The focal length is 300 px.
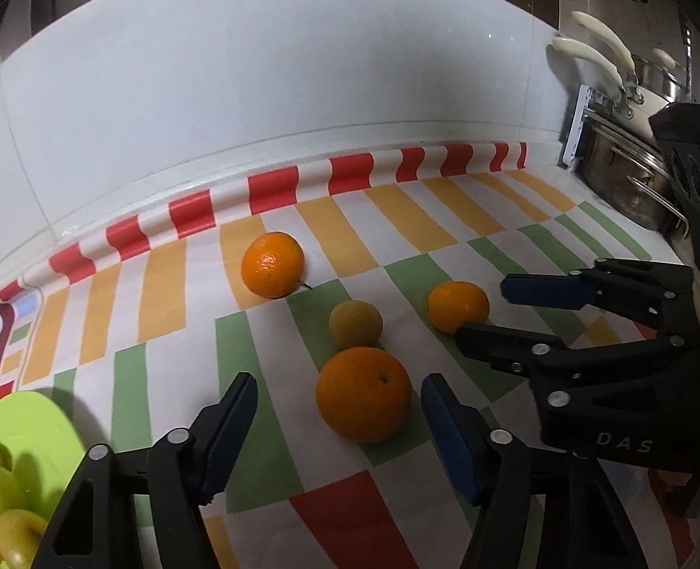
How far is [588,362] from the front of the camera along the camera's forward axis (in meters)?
0.07

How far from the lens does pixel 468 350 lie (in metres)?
0.13

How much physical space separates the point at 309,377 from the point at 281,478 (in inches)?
2.12

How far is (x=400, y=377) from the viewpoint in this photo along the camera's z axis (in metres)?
0.12

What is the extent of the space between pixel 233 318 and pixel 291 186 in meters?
0.14

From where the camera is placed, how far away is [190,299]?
18.5 cm

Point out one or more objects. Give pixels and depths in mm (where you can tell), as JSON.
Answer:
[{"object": "smaller orange", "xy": [458, 307], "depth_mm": 151}, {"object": "large orange", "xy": [363, 394], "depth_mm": 108}, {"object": "striped cloth", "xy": [265, 457], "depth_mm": 116}, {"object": "dull yellow-green fruit", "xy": [356, 325], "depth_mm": 148}, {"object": "lime green plate", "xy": [41, 423]}]

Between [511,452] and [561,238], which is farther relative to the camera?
[561,238]

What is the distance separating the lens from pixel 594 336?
161 millimetres

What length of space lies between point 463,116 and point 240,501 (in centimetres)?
40.6

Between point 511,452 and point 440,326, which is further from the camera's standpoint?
point 440,326

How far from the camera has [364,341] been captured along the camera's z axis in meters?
0.15

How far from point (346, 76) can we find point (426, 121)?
10.9 cm

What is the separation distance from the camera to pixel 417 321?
17.3cm

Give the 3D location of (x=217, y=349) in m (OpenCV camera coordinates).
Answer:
(-0.076, 0.037, 0.158)

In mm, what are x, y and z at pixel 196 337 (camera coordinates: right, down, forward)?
(-94, 31, 163)

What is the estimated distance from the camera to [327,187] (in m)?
0.27

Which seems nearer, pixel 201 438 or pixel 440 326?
pixel 201 438
